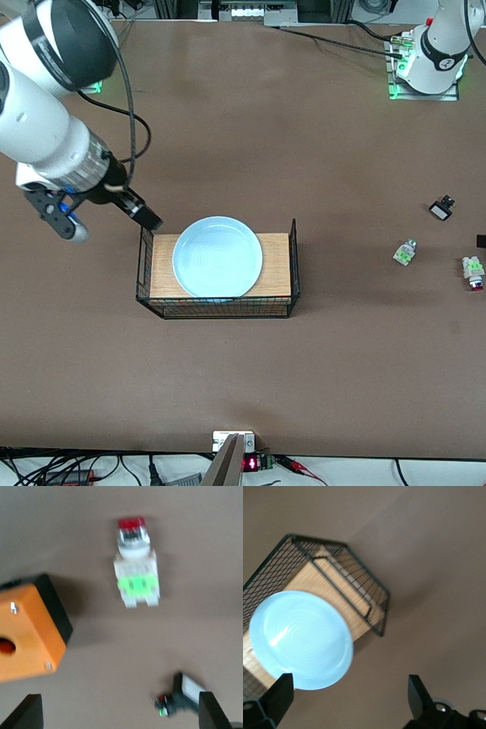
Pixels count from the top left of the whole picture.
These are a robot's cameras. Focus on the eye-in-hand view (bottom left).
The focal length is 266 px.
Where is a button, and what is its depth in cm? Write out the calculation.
Location: (137, 568)
Endpoints: (131, 517), (139, 602)
Span in the image = sqrt((139 - 131)**2 + (602 - 517)**2) = 85 px
Real span ~ 7.9 cm
Distance = focal length * real span / span in the image = 266 * 7.9 / 85 = 24.7 cm
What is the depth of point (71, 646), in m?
0.31
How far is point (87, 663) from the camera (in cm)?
32.3
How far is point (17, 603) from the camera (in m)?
0.22
